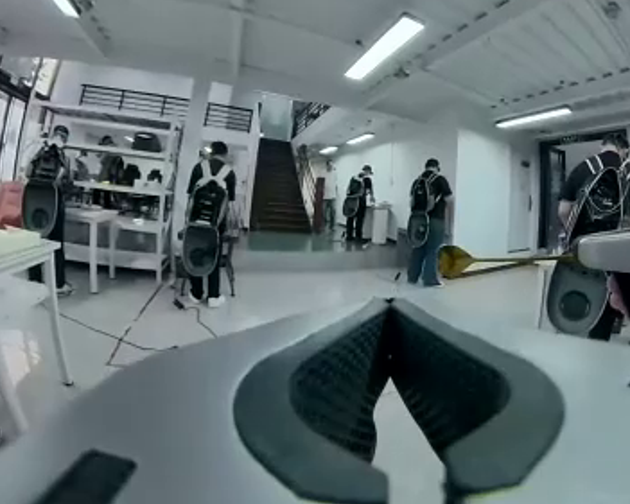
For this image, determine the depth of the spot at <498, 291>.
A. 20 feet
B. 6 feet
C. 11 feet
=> C.
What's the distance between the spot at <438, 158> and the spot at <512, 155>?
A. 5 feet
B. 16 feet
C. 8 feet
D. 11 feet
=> A.
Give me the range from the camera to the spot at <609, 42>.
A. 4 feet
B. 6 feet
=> A.
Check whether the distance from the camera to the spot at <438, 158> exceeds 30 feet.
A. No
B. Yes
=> A.
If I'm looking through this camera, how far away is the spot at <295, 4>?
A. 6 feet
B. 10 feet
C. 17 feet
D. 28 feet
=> A.
